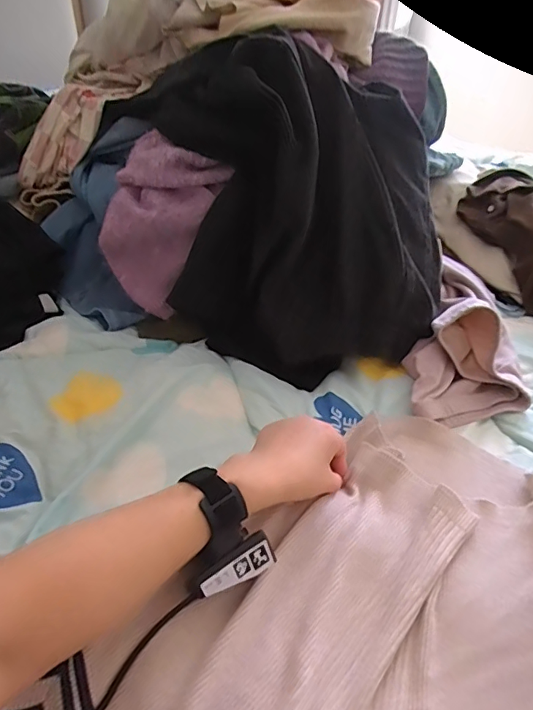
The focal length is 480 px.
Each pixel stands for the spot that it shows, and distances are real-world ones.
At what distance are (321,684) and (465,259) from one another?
750 mm

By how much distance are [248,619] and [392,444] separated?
24.1cm

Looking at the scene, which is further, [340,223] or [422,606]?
[340,223]

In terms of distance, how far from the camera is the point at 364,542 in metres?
0.434

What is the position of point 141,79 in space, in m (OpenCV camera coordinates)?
(-0.207, -0.458, 0.802)

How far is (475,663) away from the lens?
14.12 inches

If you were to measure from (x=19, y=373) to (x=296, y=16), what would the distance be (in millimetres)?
616

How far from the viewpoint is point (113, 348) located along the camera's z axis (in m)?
0.660

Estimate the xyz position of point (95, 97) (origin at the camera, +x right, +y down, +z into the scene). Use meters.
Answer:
(-0.257, -0.386, 0.724)

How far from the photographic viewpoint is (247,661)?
35.3cm

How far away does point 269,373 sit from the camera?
63.8 centimetres

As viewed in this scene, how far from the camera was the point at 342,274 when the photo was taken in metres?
0.621

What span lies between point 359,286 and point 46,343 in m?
0.431

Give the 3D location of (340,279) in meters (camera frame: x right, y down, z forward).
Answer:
(0.095, -0.097, 0.622)

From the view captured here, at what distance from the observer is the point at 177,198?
0.656m

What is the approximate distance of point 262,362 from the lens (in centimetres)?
63.4

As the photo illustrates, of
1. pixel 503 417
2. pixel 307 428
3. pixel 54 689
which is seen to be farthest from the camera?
pixel 503 417

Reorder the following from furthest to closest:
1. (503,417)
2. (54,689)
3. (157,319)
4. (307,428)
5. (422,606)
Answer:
(157,319) → (503,417) → (307,428) → (422,606) → (54,689)

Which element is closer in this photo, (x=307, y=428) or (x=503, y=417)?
(x=307, y=428)

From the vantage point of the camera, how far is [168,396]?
1.833ft

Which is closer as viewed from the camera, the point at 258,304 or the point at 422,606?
the point at 422,606

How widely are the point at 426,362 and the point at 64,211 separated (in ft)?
1.887

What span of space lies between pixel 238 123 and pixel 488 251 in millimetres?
505
